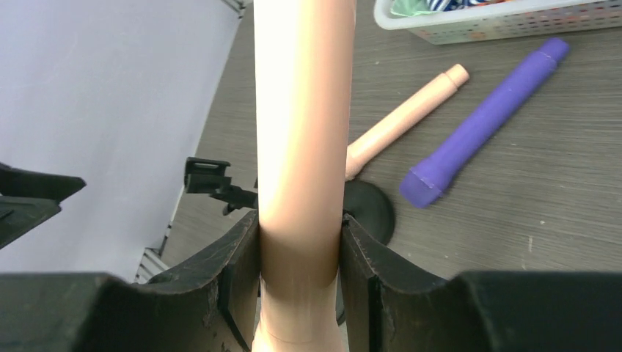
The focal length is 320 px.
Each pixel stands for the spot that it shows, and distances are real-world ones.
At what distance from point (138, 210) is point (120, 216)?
0.043m

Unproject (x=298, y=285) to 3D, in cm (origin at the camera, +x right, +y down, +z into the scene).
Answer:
(-0.3, 4.0, 11.9)

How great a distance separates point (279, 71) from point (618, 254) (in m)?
0.358

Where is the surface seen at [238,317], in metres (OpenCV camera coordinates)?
(-0.018, 0.037, 0.084)

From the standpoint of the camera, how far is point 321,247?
0.383ft

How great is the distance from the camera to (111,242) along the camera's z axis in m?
0.778

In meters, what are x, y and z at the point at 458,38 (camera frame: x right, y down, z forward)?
(0.195, -0.183, 0.406)

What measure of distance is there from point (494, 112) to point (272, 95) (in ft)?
1.105

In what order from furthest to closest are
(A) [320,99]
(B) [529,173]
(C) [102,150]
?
(C) [102,150] > (B) [529,173] > (A) [320,99]

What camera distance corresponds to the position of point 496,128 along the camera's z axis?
1.177 ft

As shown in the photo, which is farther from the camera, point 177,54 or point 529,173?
point 177,54

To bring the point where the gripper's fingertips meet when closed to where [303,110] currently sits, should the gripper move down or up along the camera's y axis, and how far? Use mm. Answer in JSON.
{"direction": "up", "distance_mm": 40}

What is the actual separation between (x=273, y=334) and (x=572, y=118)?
0.377m

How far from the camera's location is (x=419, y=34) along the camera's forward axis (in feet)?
1.366

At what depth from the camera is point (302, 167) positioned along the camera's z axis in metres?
0.105

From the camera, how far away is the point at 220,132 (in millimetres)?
760

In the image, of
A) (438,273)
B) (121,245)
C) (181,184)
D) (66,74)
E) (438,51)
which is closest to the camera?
(438,273)

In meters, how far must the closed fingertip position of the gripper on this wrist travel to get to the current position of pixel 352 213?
0.305

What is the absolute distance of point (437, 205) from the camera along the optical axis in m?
0.396

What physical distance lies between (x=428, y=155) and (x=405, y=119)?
57 mm

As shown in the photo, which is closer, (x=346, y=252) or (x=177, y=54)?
(x=346, y=252)

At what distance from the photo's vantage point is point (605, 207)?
29.6cm

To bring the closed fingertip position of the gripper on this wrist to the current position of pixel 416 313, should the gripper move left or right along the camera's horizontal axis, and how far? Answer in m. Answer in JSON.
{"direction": "right", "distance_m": 0.020}

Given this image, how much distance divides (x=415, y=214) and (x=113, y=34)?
0.746 meters

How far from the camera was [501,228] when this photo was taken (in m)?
0.346

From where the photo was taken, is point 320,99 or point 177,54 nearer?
point 320,99

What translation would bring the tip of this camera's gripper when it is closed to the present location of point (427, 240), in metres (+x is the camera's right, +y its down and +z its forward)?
(0.153, 0.057, 0.243)
